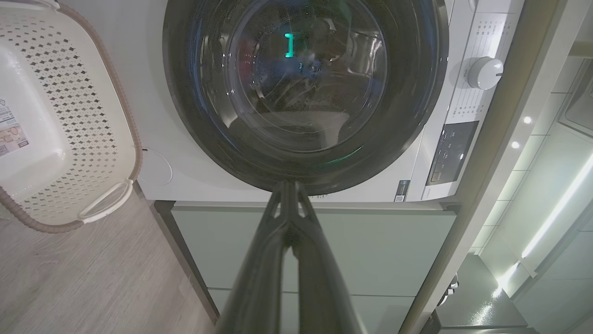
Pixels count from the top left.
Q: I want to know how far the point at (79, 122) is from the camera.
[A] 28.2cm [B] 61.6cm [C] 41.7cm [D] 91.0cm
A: C
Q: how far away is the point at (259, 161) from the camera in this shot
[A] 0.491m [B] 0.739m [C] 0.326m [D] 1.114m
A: A
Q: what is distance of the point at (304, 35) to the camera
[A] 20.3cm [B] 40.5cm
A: B
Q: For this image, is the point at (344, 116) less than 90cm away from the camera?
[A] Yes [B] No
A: A
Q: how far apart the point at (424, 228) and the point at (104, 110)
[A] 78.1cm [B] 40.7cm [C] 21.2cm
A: A
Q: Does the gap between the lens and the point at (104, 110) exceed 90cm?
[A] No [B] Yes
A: A
